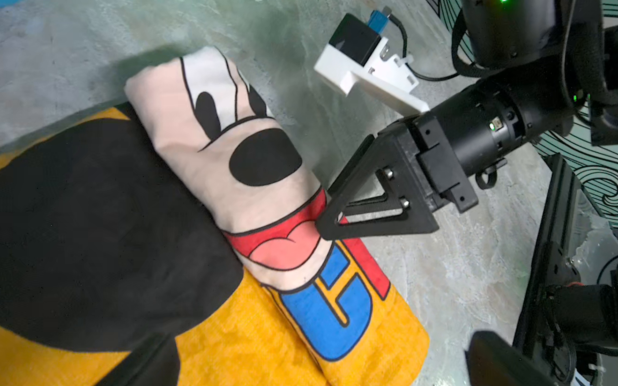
Of point (468,270) and point (314,234), the one farther from the camera is point (468,270).
Along the camera's viewing axis, point (165,52) is 25.9 centimeters out.
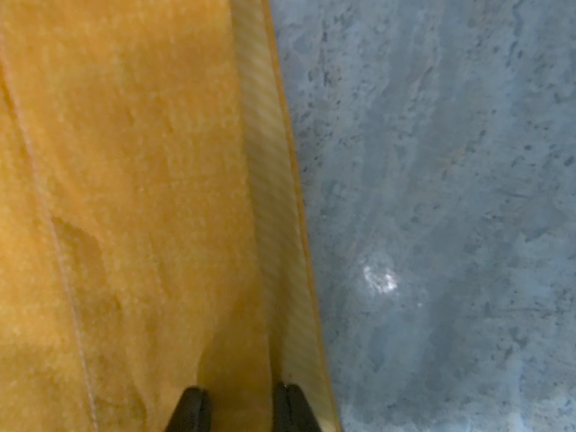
Along the camera's viewing axis, point (382,241) is 9.8 centimeters out.
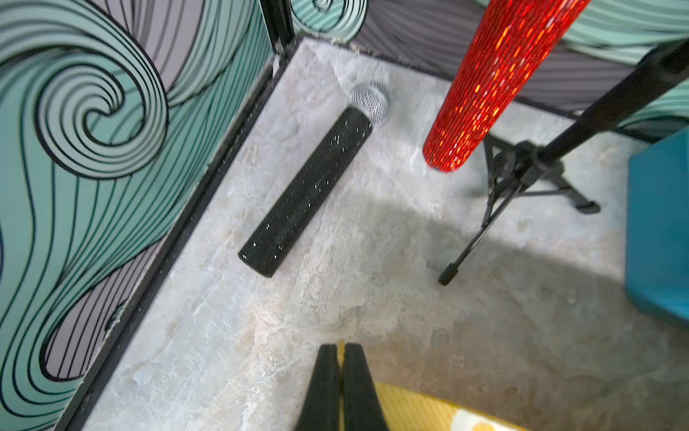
Along the camera's viewing axis, point (399,286) is 23.9 centimeters out.
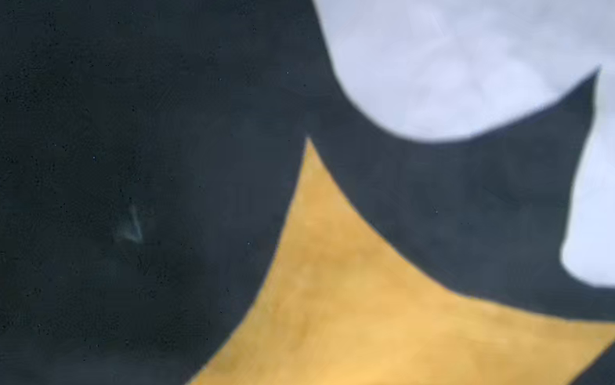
Along the camera's viewing axis, point (501,103) is 14.3 centimeters out.
